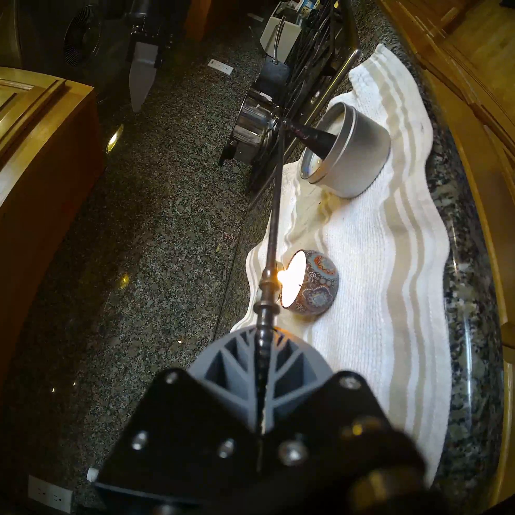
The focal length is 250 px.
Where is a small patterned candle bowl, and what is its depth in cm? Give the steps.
Position in the image: (309, 281)
Opposite edges: (308, 250), (308, 315)
Size in pixels = 315 - 250 = 65 px
Physical size ≈ 5.8 cm
Depth = focal length * physical size / size in pixels = 250 * 5.8 / 65 = 22.3 cm
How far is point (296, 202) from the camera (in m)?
0.403
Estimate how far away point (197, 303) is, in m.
0.686
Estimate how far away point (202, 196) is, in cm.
80.7
